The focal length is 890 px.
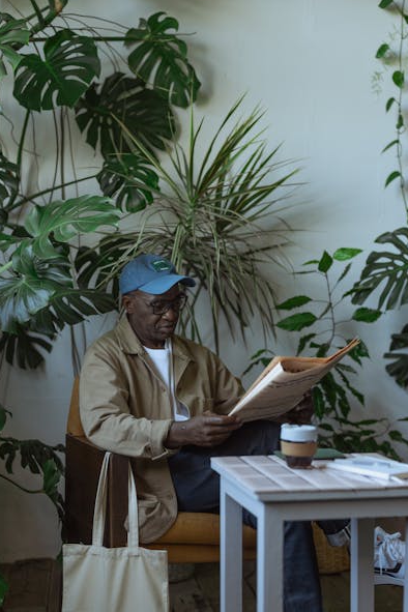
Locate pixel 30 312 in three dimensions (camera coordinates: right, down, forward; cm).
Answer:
(-45, 2, 234)

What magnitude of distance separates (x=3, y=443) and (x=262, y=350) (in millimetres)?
1008

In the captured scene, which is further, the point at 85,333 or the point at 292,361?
the point at 85,333

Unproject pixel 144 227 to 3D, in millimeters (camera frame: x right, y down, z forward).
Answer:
(-211, -279, 3184)

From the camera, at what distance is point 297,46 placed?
3678 mm

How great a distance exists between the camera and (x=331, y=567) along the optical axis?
3.30 meters

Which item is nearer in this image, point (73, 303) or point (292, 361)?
point (292, 361)

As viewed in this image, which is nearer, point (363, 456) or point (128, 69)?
point (363, 456)

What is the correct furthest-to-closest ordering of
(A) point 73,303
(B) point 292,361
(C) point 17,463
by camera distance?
(C) point 17,463, (A) point 73,303, (B) point 292,361

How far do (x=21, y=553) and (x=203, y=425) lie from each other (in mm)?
1472

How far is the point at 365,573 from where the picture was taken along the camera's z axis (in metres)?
2.14

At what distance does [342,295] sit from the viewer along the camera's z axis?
3693 mm

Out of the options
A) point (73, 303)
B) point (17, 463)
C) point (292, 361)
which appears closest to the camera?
point (292, 361)

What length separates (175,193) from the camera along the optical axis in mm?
3306

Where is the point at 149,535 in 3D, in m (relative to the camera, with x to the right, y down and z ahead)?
(-0.15, 0.62, 2.39)

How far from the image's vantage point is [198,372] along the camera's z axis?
2.80m

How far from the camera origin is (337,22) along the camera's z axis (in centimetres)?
371

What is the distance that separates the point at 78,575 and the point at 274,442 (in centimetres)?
69

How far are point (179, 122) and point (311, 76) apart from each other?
59 centimetres

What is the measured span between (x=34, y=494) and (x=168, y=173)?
4.49 ft

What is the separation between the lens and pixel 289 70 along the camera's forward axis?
3669mm

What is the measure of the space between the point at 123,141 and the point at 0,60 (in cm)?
85

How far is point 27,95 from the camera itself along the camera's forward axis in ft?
10.3
